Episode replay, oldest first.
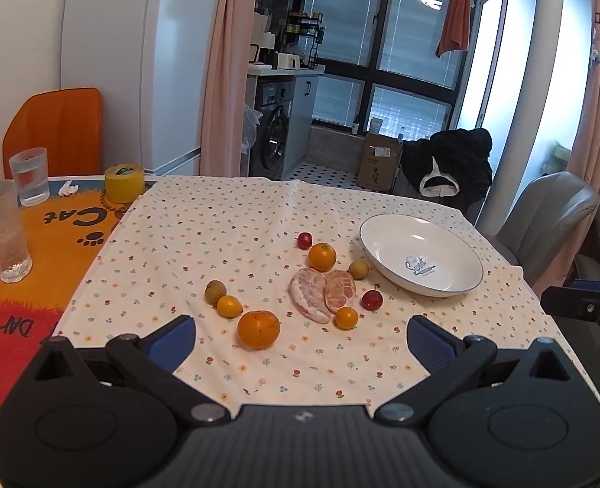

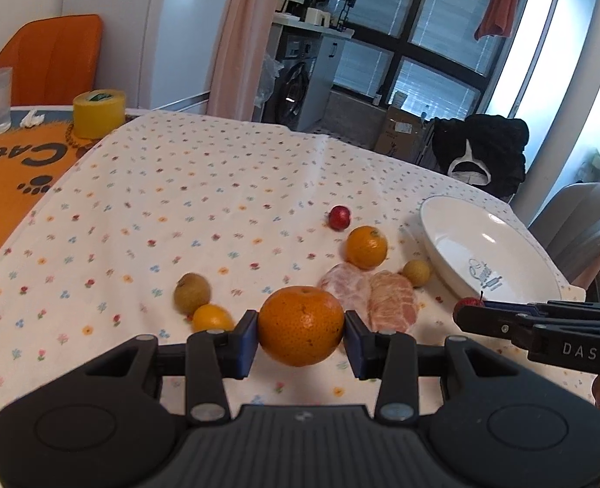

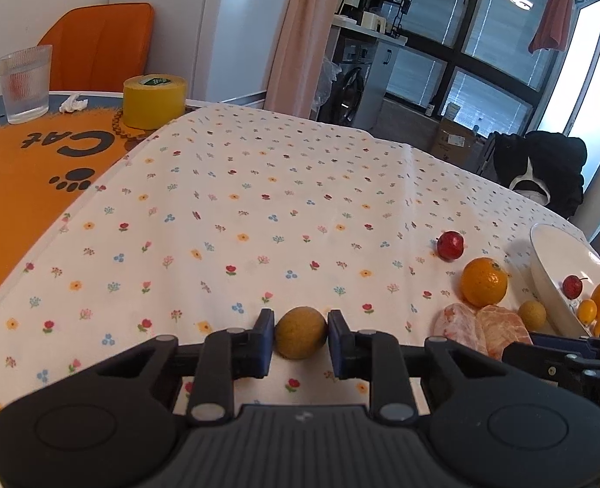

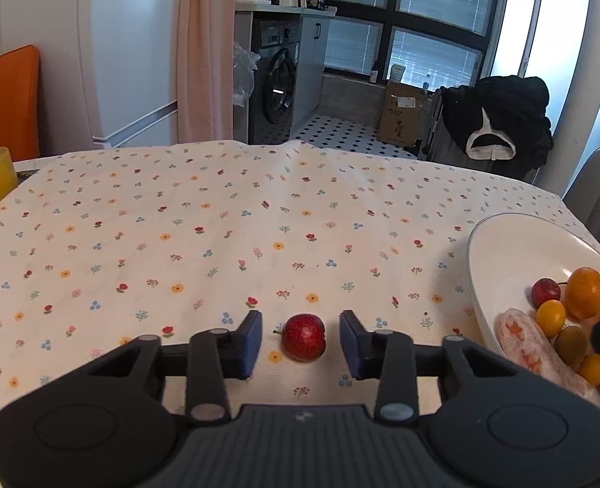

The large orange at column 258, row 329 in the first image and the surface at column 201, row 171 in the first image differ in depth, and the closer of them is the large orange at column 258, row 329 in the first image.
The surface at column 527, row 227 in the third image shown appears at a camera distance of 36.5 centimetres.
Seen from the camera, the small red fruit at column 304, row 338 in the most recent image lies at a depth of 15.3 centimetres.
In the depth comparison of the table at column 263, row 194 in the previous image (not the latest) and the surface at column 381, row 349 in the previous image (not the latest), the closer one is the surface at column 381, row 349 in the previous image (not the latest).
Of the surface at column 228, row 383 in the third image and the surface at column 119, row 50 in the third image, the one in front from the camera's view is the surface at column 228, row 383 in the third image.
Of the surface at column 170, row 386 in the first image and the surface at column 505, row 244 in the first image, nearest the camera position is the surface at column 170, row 386 in the first image.
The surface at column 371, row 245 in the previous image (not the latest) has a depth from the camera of 24.7 centimetres.
